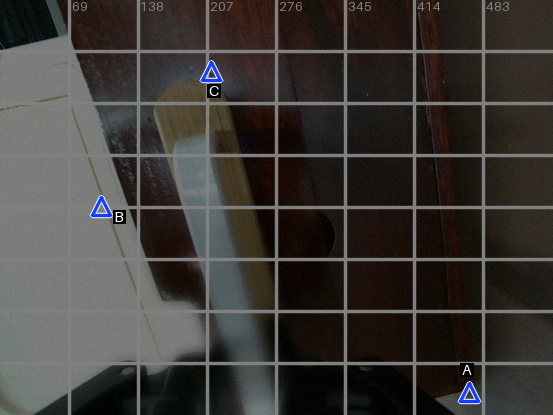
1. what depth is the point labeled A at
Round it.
roughly 30 cm
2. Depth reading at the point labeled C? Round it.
roughly 13 cm
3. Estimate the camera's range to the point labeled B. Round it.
roughly 24 cm
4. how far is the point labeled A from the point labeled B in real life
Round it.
roughly 35 cm
